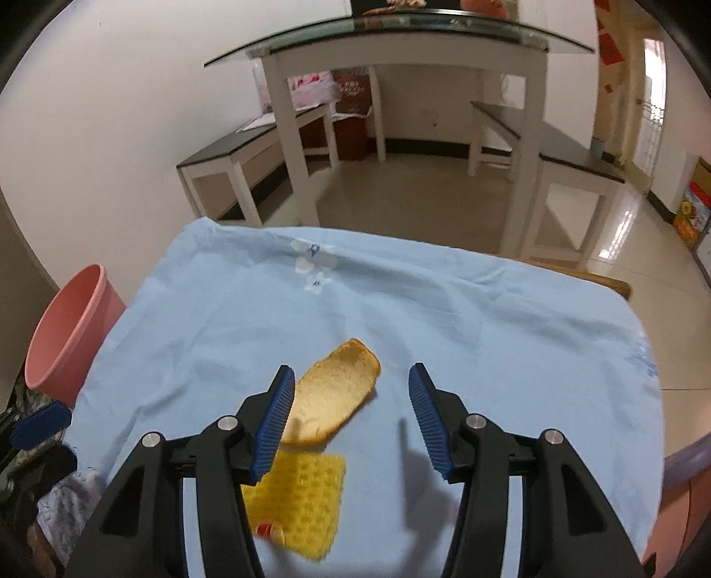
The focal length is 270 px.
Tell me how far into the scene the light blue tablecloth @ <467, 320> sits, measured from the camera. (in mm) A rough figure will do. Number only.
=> 178
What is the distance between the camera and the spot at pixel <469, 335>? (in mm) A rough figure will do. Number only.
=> 172
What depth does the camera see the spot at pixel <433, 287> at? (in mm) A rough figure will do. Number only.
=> 195
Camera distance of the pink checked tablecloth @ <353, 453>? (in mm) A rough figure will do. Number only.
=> No pink checked tablecloth visible.
